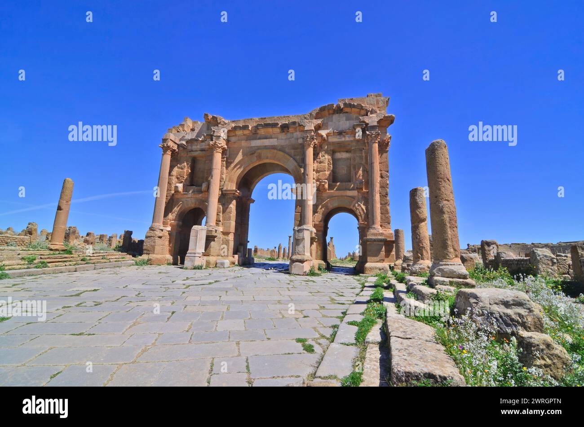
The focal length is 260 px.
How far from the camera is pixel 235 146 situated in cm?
1577

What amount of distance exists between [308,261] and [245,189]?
25.6ft

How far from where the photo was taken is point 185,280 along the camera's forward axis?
8117 millimetres

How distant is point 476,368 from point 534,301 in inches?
132

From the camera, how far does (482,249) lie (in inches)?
583

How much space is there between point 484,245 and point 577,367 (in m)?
15.3

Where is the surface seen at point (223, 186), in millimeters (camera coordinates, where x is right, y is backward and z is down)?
(-4087, -15352, -1608)

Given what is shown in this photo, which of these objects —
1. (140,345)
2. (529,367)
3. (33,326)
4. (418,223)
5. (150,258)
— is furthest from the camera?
(150,258)

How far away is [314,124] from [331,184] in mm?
3396

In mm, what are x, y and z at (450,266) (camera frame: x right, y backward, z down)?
(3171, -5152, 1070)

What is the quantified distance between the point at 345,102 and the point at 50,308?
1476 cm

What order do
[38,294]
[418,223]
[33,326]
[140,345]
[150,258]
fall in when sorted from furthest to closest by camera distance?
[150,258], [418,223], [38,294], [33,326], [140,345]

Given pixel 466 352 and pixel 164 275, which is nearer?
pixel 466 352

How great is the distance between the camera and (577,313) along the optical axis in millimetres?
3662

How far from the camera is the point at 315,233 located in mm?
13586

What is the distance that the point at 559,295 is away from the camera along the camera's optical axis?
15.7 feet

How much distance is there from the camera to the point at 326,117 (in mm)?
15234

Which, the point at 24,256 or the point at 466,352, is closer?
the point at 466,352

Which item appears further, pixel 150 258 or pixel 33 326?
pixel 150 258

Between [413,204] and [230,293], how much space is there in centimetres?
654

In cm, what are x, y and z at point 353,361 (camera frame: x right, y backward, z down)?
(59, -247, 142)

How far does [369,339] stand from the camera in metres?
3.00

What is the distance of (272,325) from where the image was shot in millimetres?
3674
